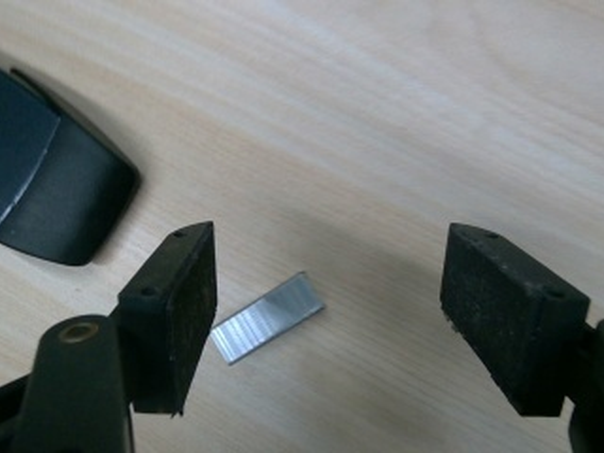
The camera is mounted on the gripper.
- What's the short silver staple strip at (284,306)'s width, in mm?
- About 13 millimeters across.
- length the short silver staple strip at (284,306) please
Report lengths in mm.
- 36 millimeters end to end.
